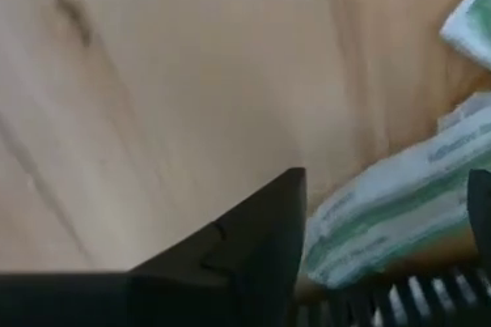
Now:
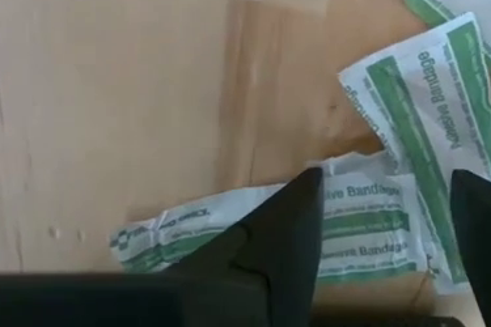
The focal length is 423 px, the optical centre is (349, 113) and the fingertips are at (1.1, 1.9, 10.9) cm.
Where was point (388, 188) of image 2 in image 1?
out of view
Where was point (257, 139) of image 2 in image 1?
[386, 107]
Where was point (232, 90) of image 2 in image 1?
[352, 67]
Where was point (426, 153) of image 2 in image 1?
out of view
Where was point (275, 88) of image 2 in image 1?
[390, 51]
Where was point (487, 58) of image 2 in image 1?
out of view
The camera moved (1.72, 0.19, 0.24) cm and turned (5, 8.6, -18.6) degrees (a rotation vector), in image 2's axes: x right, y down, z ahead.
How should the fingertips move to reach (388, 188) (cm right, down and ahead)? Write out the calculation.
In image 1: out of view, so can't triangulate
Depth by eye ≈ 12.3 cm
Right of the camera = (x − centre x) × depth ÷ focal length = (388 − 349) × 12.3 ÷ 423 = 1.1 cm
Down from the camera = (y − centre y) × depth ÷ focal length = (188 − 113) × 12.3 ÷ 423 = 2.2 cm
From the fingertips = (right, down, depth) − fingertips = (1.1, 2.2, 12.3) − (1.1, 1.9, 10.9) = (0.0, 0.3, 1.4) cm
Would the fingertips close on that exact spot? maybe
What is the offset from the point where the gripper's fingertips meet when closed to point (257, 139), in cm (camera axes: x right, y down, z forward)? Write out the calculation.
In image 1: (386, 107)
Lens distortion: small
Corrected for the turn = (386, 107) rotated by (-5, -8.6, 18.6) degrees = (317, 145)
Disparity in x = 317 − 257 = 60 px
Pixels from centre = 317 − 349 = -32 px
Depth = (focal length × move right − pixels from centre × move ahead) ÷ disparity = (423 × 1.72 − (-32) × 0.24) ÷ 60 = (727.56 − (-7.68)) ÷ 60 = 735.24 ÷ 60 = 12.3 cm
Right of the camera = (x − centre x) × depth ÷ focal length = (257 − 349) × 12.3 ÷ 423 = -2.7 cm
Down from the camera = (y − centre y) × depth ÷ focal length = (139 − 113) × 12.3 ÷ 423 = 0.8 cm
From the fingertips = (right, down, depth) − fingertips = (-2.7, 0.8, 12.3) − (1.1, 1.9, 10.9) = (-3.8, -1.1, 1.4) cm
Would the fingertips close on that exact spot? no
